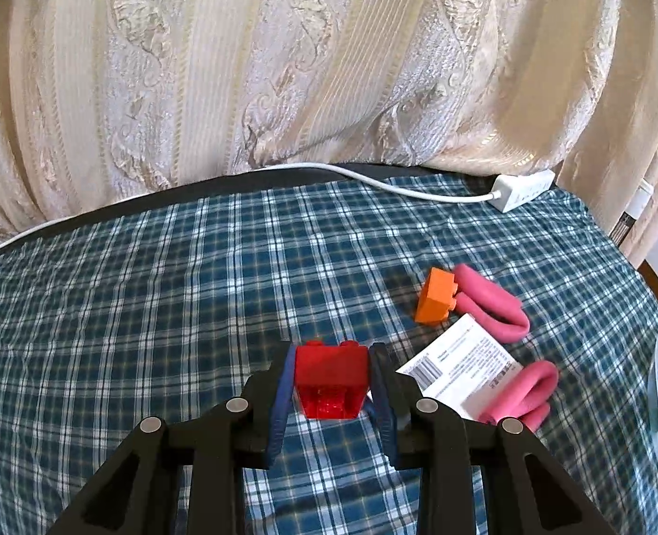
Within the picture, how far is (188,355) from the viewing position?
0.600ft

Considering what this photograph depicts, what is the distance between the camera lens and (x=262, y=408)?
74 millimetres

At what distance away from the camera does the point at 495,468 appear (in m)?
0.05

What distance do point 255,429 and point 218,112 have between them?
0.31 meters

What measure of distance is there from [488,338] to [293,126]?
0.29 meters

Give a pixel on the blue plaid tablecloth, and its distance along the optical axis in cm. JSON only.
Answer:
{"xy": [140, 284], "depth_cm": 22.3}

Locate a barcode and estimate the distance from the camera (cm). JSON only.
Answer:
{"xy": [427, 371], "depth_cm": 16.6}

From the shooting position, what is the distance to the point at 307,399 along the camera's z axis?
0.12 metres

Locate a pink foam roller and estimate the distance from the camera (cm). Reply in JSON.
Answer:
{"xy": [490, 303], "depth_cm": 20.9}

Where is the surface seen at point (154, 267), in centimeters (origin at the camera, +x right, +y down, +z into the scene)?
(-16.4, -0.1, 23.8)

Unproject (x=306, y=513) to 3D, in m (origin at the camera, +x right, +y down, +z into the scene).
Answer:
(-0.013, 0.136, 0.118)

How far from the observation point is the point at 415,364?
0.555 ft

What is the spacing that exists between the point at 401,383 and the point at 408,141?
303 mm

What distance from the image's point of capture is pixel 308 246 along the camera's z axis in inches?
10.39

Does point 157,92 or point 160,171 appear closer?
point 157,92

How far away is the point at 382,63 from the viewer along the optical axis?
0.23m

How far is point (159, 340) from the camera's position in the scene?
0.618 ft

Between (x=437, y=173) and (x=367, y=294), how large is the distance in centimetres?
24.3

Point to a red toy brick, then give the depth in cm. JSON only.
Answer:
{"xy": [329, 379], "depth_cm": 10.7}

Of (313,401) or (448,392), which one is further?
(448,392)

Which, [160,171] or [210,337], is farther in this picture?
[160,171]
